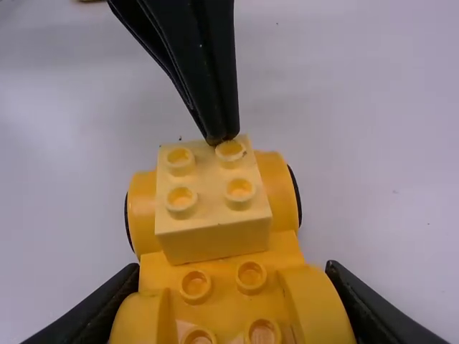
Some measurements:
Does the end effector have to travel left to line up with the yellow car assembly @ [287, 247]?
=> no
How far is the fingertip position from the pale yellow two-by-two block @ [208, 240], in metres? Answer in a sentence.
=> The distance from the fingertips to the pale yellow two-by-two block @ [208, 240] is 0.023m.
